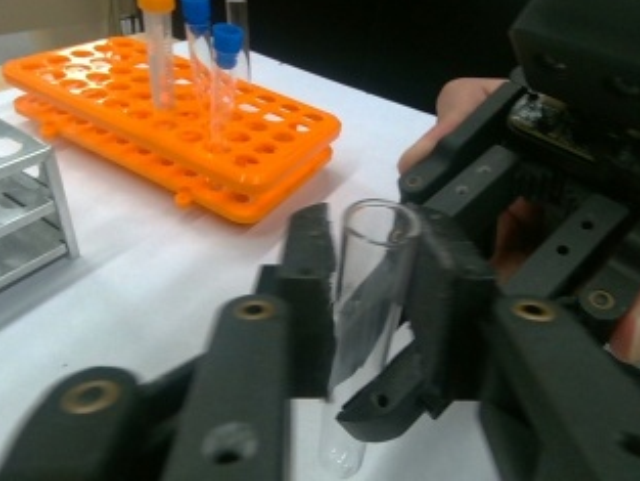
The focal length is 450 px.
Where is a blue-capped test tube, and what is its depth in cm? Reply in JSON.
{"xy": [225, 31], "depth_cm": 23.9}
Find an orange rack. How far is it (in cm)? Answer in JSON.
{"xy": [86, 101], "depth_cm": 31.1}
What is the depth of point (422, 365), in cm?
8.7
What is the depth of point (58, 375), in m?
0.21
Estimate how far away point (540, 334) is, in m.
0.07
